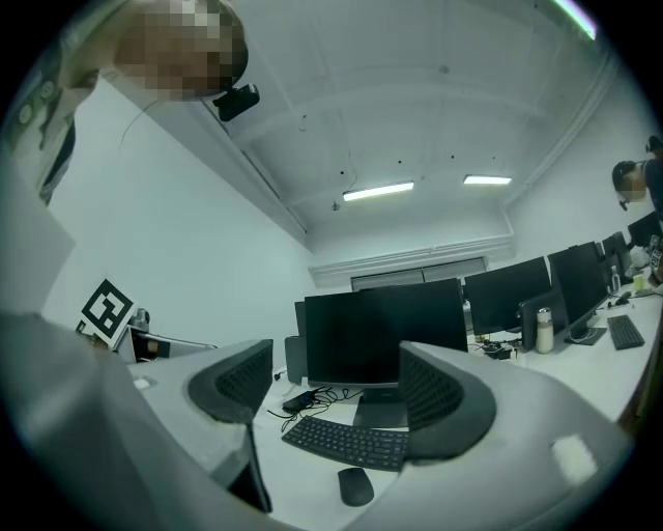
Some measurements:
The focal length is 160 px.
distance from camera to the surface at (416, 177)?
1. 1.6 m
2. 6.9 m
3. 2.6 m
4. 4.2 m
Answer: 3.
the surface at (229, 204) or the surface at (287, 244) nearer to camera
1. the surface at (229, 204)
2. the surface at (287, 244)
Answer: 1.
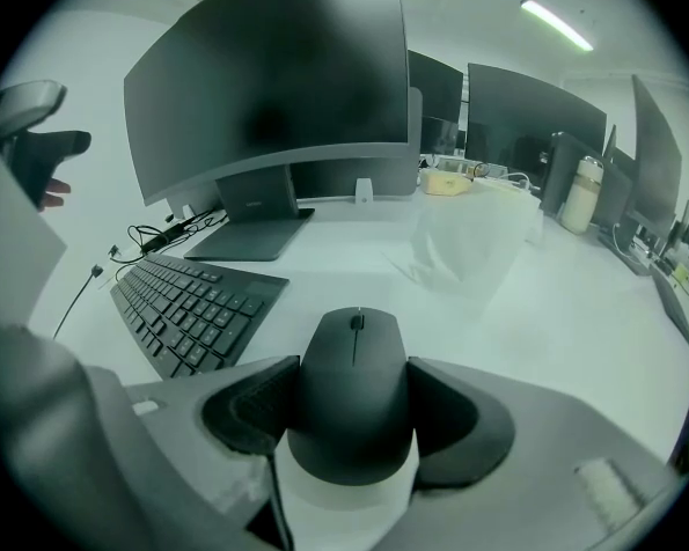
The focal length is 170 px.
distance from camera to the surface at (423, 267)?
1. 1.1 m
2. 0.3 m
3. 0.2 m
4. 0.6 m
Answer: 3.
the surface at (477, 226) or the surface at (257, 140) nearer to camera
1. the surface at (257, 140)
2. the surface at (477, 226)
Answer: 2.
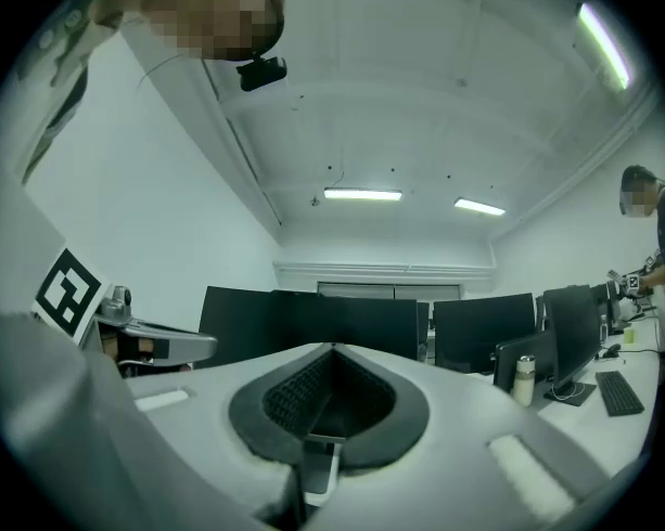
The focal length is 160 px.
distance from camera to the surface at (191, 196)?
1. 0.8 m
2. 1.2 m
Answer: 2.
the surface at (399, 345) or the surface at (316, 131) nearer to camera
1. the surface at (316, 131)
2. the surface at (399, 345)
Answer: 2.
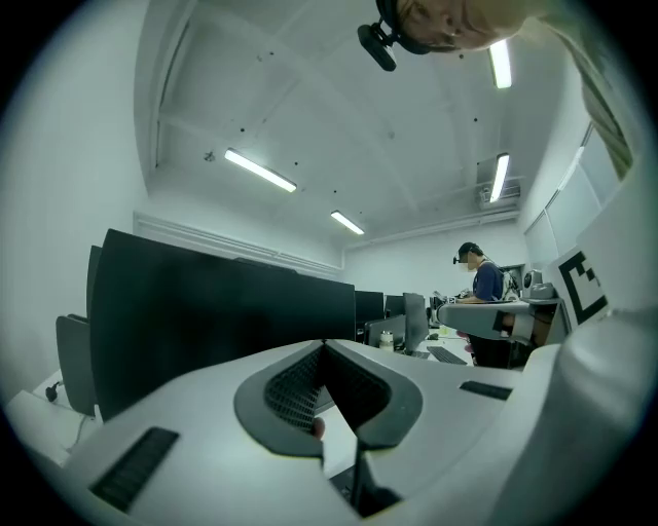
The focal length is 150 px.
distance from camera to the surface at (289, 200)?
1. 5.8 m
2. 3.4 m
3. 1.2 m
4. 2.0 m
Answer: 2.
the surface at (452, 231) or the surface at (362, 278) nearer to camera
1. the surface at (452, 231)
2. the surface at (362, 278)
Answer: 1.
